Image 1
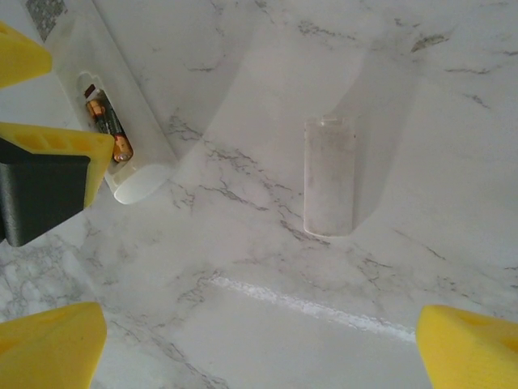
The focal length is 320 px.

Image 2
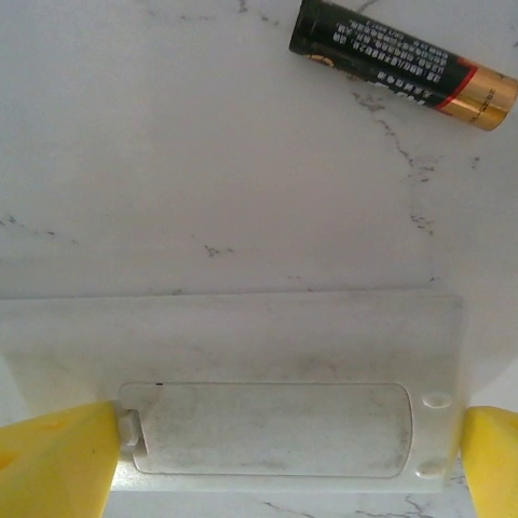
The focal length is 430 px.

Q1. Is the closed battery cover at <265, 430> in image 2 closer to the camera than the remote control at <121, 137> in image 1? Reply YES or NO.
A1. YES

